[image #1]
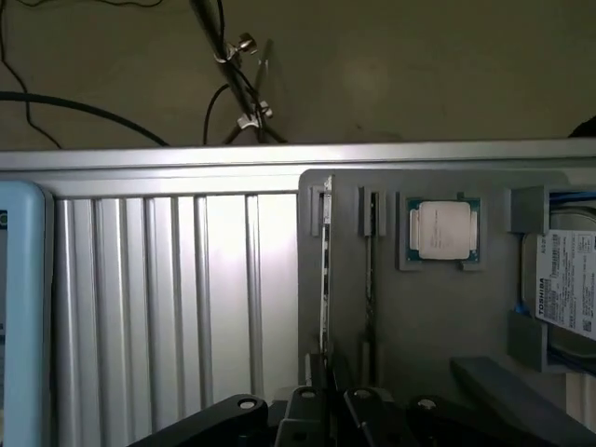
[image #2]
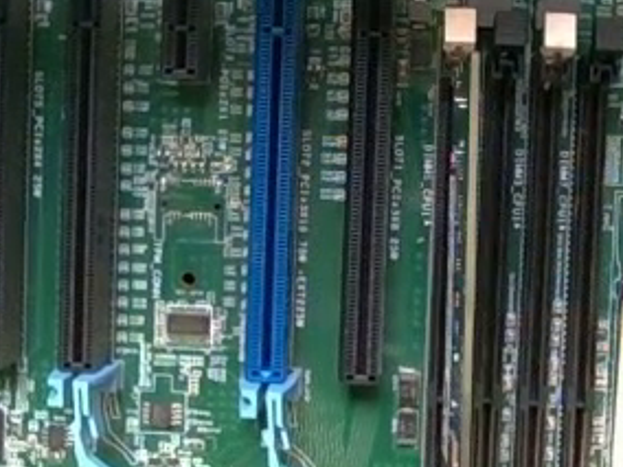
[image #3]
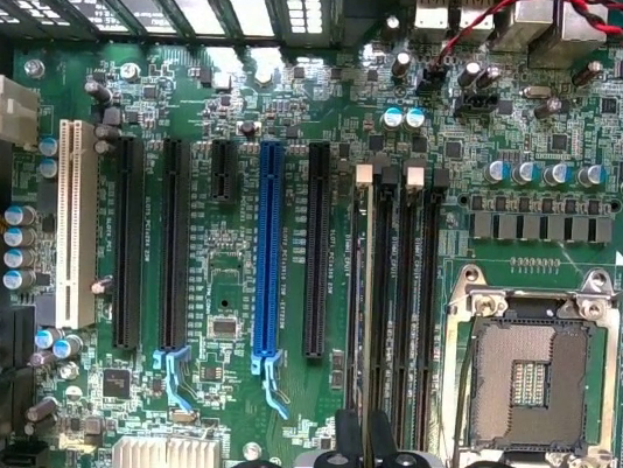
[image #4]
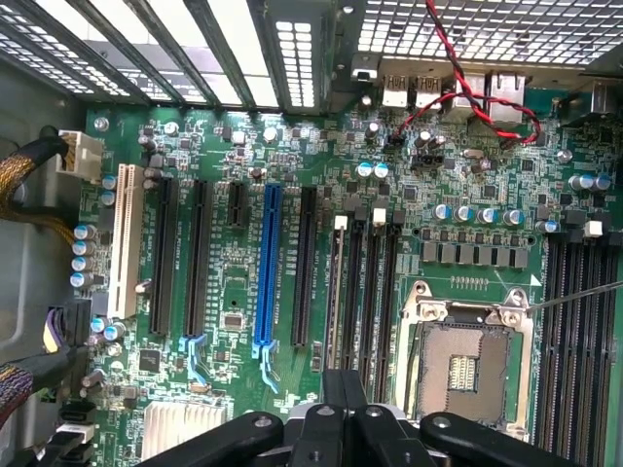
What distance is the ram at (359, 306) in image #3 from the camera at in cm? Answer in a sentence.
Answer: The ram at (359, 306) in image #3 has a depth from the camera of 20.0 cm.
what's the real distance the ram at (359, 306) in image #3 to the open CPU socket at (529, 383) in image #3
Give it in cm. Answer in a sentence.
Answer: The estimated distance from the open CPU socket at (529, 383) in image #3 to the ram at (359, 306) in image #3 is 8.3 cm.
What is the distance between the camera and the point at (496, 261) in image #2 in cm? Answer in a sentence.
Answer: Along the camera's viewing axis, the point at (496, 261) in image #2 is 19.1 cm out.
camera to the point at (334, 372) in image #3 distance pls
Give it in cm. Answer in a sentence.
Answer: From the lens, the point at (334, 372) in image #3 is about 20.0 cm away.
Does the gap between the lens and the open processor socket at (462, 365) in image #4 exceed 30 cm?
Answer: no
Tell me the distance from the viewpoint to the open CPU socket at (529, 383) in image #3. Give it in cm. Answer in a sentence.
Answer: The open CPU socket at (529, 383) in image #3 appears at a camera distance of 19.6 cm.
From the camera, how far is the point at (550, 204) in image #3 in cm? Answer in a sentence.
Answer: The point at (550, 204) in image #3 appears at a camera distance of 19.7 cm.
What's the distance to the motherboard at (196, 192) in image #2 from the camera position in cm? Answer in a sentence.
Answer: Relative to the camera, the motherboard at (196, 192) in image #2 sits at a depth of 19.8 cm.
